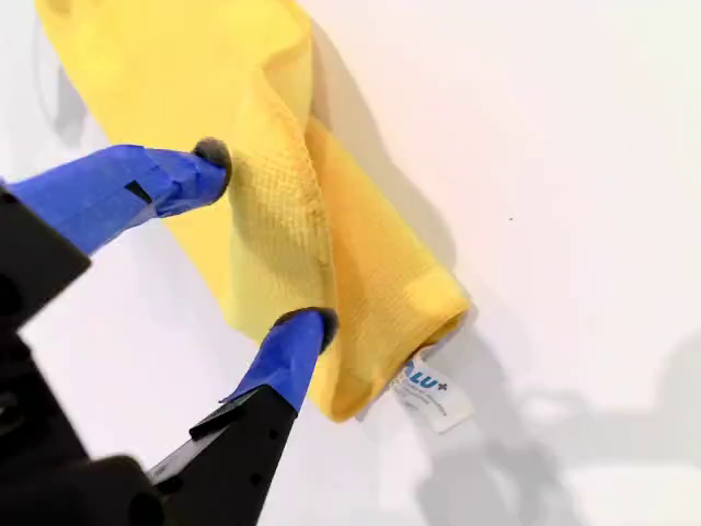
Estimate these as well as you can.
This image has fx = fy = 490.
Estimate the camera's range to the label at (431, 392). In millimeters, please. 190mm
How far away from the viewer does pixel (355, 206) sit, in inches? 7.1in
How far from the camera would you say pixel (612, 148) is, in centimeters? 15.2cm
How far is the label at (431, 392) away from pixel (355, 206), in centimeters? 7.7cm
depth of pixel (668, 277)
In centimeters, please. 15.0cm
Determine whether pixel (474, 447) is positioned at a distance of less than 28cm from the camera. Yes
